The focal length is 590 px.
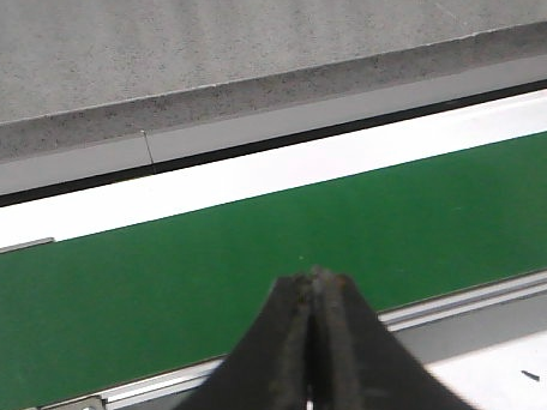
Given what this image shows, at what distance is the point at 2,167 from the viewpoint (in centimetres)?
61.2

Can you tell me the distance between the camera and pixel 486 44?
65.3 cm

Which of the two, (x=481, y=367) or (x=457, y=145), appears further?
(x=457, y=145)

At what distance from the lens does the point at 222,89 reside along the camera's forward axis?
607 millimetres

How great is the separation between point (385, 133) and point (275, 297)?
586 mm

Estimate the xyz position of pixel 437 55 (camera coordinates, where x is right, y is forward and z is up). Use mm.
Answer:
(183, 645, 167)

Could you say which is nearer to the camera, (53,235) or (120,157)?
(53,235)

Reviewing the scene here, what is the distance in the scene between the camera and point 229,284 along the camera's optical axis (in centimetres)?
42.4

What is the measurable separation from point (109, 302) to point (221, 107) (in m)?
0.268

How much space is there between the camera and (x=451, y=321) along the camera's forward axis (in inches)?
18.19

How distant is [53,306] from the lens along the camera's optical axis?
426 millimetres

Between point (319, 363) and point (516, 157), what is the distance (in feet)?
1.486

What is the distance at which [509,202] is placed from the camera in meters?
0.458

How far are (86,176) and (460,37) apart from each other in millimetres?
436

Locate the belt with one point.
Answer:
(282,242)

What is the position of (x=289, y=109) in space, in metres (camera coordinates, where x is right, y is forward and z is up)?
(0.018, 0.651, 0.106)

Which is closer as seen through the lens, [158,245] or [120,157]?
[158,245]

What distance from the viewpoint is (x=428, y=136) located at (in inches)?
26.01
